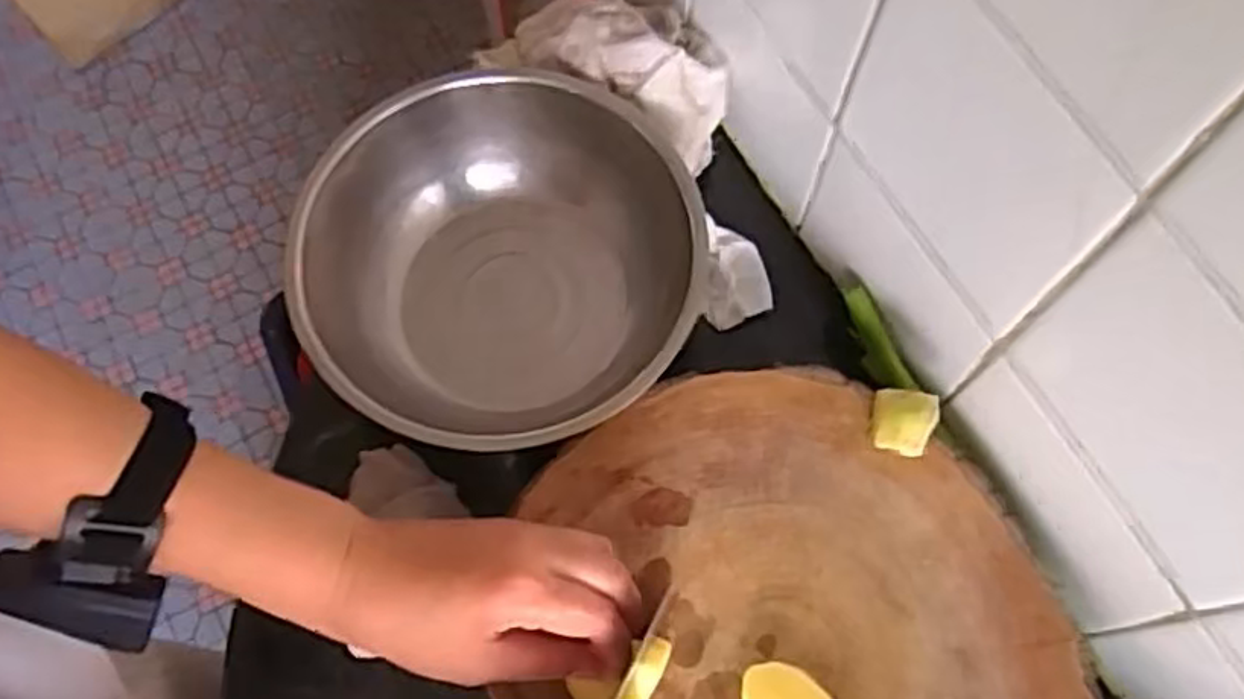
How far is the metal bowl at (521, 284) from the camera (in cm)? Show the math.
Edges: (285, 261), (707, 261)
Actual size ≈ 27.2 cm
Size in the image = 707 − 285 = 422 px
Focal length ≈ 980 px
Distance from the camera = focal length × actual size / size in the image = 980 × 27.2 / 422 = 63.2 cm
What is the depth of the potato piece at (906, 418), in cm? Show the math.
Edges: (871, 419), (940, 419)
Actual size ≈ 3.8 cm
Size in the image = 940 − 871 = 69 px
Distance from the camera = focal length × actual size / size in the image = 980 × 3.8 / 69 = 54.0 cm
